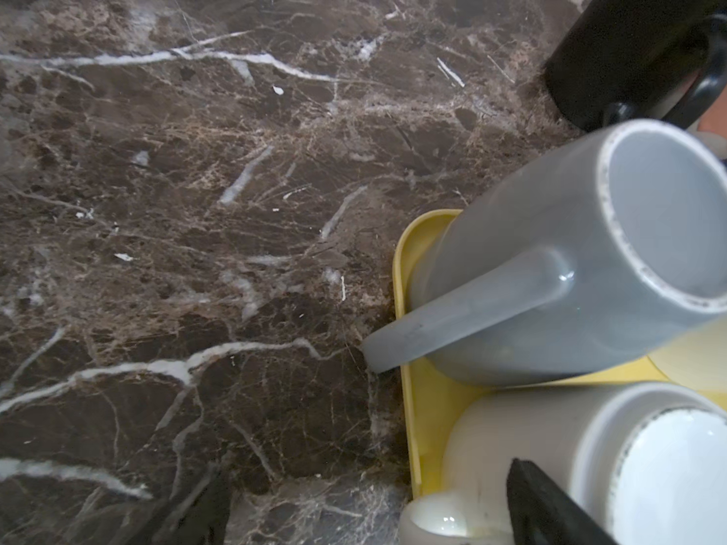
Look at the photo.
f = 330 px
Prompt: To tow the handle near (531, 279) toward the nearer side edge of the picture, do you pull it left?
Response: no

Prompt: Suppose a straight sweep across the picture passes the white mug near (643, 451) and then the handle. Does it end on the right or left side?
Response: left

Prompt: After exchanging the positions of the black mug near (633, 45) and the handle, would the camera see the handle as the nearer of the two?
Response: no

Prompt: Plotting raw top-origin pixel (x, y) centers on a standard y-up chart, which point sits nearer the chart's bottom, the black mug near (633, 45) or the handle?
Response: the black mug

